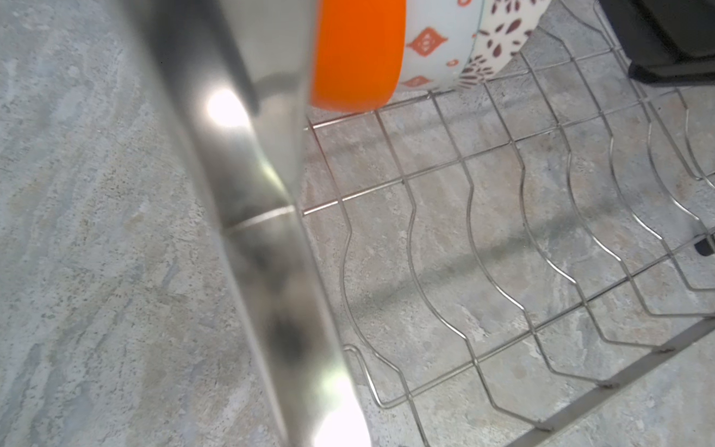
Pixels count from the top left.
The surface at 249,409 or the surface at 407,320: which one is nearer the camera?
the surface at 249,409
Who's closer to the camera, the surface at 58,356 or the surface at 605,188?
the surface at 58,356
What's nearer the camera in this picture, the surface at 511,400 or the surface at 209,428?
the surface at 209,428
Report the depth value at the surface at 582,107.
295 mm
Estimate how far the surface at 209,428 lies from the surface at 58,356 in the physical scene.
77 mm
